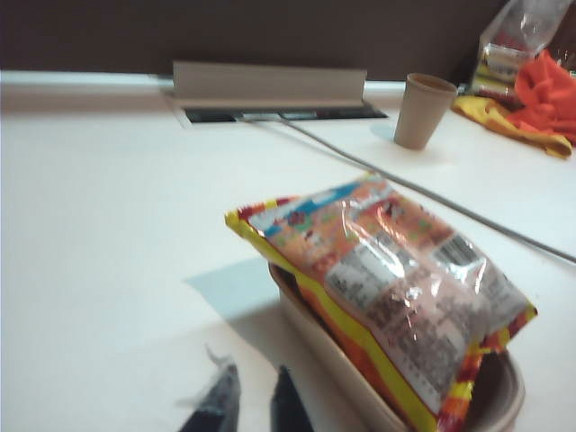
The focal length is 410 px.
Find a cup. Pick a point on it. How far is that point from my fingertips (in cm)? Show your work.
Where the fingertips would meet: pixel (255, 380), depth ≈ 9.5 cm
Cup: pixel (428, 94), depth ≈ 59.7 cm
Forward = object depth - fingertip depth = 59.7 - 9.5 = 50.2 cm
Right of the fingertips ≈ 20.3 cm
Down from the fingertips ≈ -21.6 cm
Total distance = sqrt(forward^2 + right^2 + down^2) = sqrt(50.2^2 + 20.3^2 + (-21.6)^2) = 58.3 cm
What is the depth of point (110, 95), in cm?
59.6
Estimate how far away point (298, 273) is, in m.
0.261
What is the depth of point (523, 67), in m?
0.826
